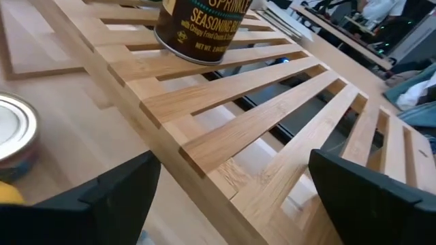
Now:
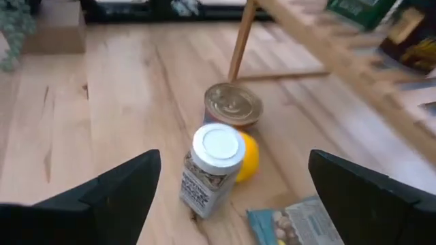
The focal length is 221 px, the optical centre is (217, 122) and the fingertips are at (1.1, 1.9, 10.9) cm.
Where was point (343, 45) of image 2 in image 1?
[94, 18]
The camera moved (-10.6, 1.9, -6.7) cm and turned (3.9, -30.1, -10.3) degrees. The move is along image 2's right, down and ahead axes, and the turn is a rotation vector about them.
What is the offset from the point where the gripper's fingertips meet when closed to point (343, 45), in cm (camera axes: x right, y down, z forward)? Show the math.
Match in image 1: (94, 18)
Lens distortion: small
Corrected for the turn = (94, 18) rotated by (-3.9, 30.1, 10.3) degrees = (238, 38)
Disparity in x = 238 - 343 = -105 px
Pixels from centre = 238 - 217 = 21 px
Depth = (focal length * move right - pixels from centre * move ahead) / disparity = (221 * (-10.6) - 21 * (-6.7)) / (-105) = (-2342.6 - (-140.7)) / (-105) = -2201.9 / (-105) = 21.0 cm
Right of the camera ≈ 12.2 cm
Down from the camera ≈ -7.4 cm
From the fingertips = (right, down, depth) - fingertips = (12.2, -7.4, 21.0) - (1.1, 1.9, 10.9) = (11.1, -9.3, 10.1) cm
Between the fingers? no
